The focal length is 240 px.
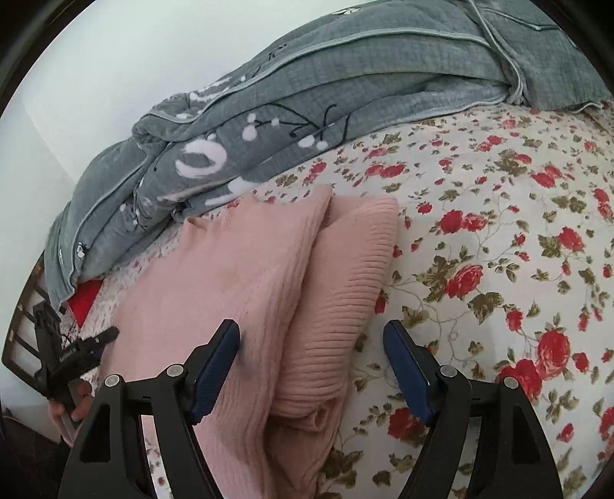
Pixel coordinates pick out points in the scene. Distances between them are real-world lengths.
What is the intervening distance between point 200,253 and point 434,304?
0.250 metres

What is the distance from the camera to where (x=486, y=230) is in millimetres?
113

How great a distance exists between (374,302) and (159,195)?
0.402m

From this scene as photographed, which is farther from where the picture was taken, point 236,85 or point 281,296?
point 236,85

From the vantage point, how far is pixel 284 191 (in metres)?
0.273

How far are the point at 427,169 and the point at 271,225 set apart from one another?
149mm

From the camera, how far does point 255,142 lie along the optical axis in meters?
0.284

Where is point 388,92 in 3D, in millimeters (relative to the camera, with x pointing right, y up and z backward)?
(93, 205, -223)

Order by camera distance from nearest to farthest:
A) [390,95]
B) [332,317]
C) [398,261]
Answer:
[332,317], [398,261], [390,95]

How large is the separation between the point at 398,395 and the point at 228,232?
23.8 cm

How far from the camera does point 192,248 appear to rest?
281 millimetres

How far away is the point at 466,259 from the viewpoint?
0.110 meters

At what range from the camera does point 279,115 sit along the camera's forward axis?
0.258 m

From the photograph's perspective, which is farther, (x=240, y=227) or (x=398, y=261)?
(x=240, y=227)

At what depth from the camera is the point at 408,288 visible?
0.120m

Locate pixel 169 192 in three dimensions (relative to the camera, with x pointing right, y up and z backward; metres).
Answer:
(-0.243, 0.118, -0.339)

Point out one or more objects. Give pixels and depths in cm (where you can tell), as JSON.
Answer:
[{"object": "pink ribbed knit garment", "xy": [230, 269]}, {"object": "bunched grey quilt", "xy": [345, 77], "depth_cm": 21.0}, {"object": "bare sheet", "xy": [499, 269], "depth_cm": 9.5}]

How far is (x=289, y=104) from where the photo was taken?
0.248m
